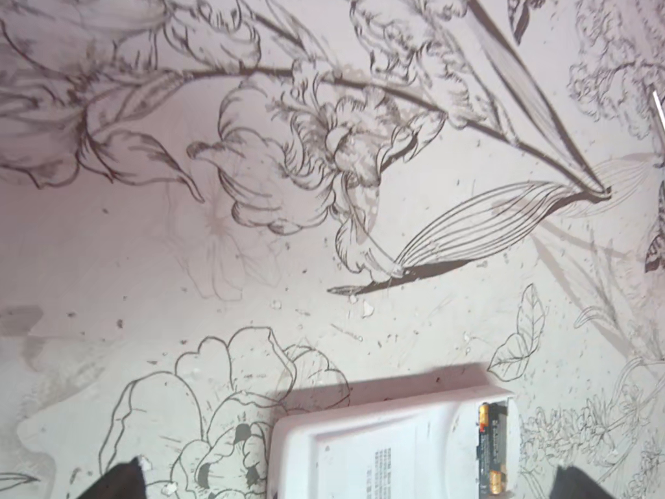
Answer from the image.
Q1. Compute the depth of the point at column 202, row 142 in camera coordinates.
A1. The point at column 202, row 142 sits 6.8 inches from the camera.

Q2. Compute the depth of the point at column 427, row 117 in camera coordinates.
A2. The point at column 427, row 117 sits 9.4 inches from the camera.

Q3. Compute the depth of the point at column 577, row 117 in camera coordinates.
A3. The point at column 577, row 117 sits 12.7 inches from the camera.

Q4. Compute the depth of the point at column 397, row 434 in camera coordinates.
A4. The point at column 397, row 434 sits 7.7 inches from the camera.

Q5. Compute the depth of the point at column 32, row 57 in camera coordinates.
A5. The point at column 32, row 57 sits 5.7 inches from the camera.

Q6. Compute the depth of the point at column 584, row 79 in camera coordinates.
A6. The point at column 584, row 79 sits 13.1 inches from the camera.

